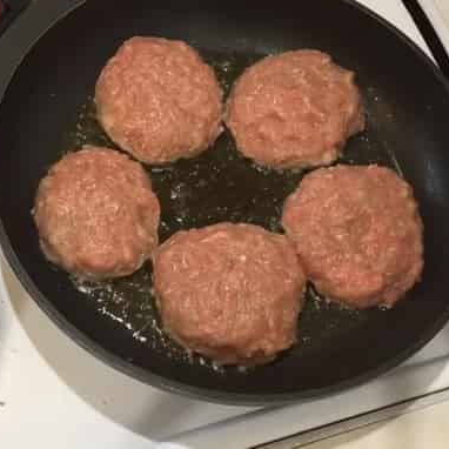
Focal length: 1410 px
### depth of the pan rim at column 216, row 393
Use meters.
~0.755 m

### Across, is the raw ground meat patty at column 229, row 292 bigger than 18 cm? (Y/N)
N

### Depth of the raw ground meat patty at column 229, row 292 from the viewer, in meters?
~0.817 m

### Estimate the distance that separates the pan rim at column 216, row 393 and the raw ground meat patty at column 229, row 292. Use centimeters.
~8.0 cm

